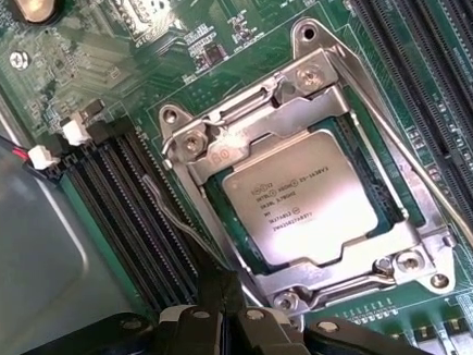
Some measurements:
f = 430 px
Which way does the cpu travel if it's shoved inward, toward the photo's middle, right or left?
Left
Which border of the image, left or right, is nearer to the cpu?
Right
